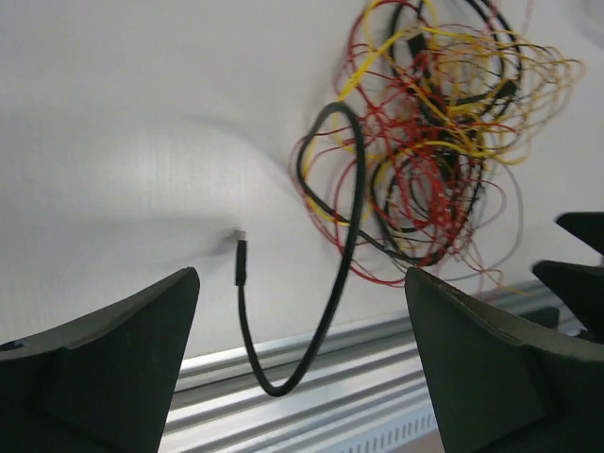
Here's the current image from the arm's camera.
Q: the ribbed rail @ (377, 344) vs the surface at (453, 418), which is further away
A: the ribbed rail @ (377, 344)
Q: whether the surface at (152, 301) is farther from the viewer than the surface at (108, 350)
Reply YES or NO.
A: YES
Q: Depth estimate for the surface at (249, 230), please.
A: ~30.2 cm
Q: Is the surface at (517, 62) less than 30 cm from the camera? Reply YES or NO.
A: NO
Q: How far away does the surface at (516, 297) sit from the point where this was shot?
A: ~51.4 cm
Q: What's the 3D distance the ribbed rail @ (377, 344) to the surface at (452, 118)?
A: ~24.1 cm
